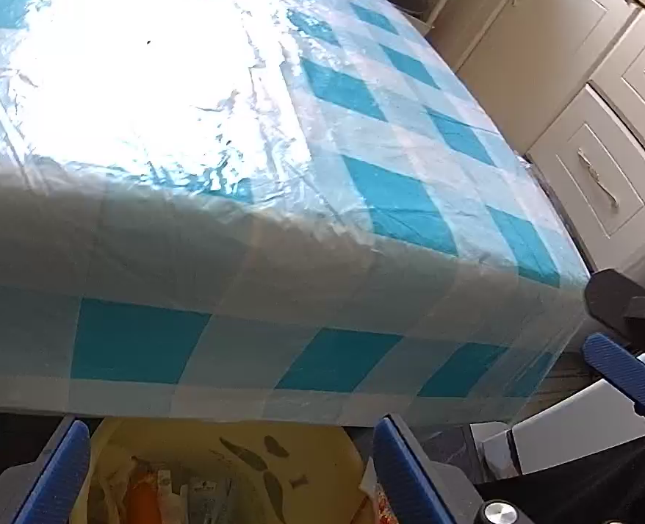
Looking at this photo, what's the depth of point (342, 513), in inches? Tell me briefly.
From the lens, point (342, 513) is about 12.4 in away.
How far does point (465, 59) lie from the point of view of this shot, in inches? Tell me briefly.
Relative to the camera, point (465, 59) sits at a depth of 40.2 in.
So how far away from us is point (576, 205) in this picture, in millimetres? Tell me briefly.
Point (576, 205) lies at roughly 754 mm from the camera.
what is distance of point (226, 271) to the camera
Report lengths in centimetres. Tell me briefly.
Looking through the camera, point (226, 271) is about 16.5 cm away.
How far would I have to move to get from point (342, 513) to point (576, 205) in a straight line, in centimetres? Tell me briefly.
From point (342, 513) to point (576, 205) it is 70.6 cm.
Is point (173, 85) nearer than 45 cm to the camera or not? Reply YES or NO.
YES
